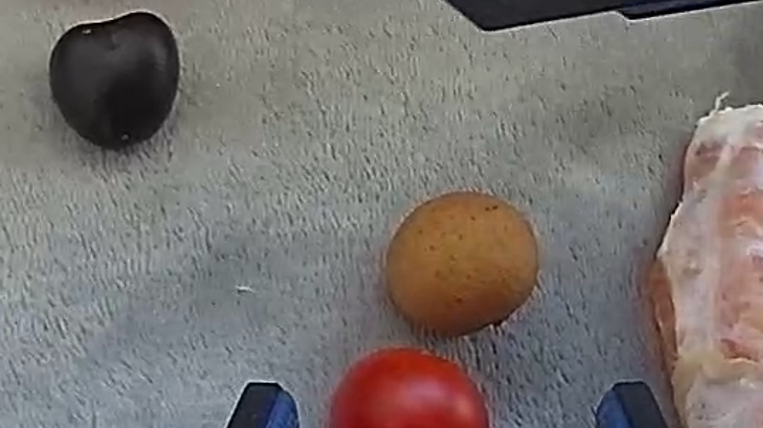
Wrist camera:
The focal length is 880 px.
Input: which way does the dark cherry move in the image to get to the peeled pomelo segment, up or down?
Output: down
Input: Horizontal direction for moving the peeled pomelo segment to the red cherry tomato @ (x=410, y=427)? (left/right)
Output: left
Input: Given a maximum jaw aperture of 6 centimetres, is the brown longan too wide to be grasped between the jaws?
Output: no
Input: From the camera's view, to reach the dark cherry, which way must the peeled pomelo segment travel horizontally?
Output: left
Input: To place the dark cherry at the brown longan, which direction across the image would it travel, left or right?
Output: right
Input: Given the brown longan, is the dark cherry down or up from it in the picture?
Output: up
Input: In the image, is the brown longan down or up with respect to the red cherry tomato @ (x=410, y=427)?
Output: up
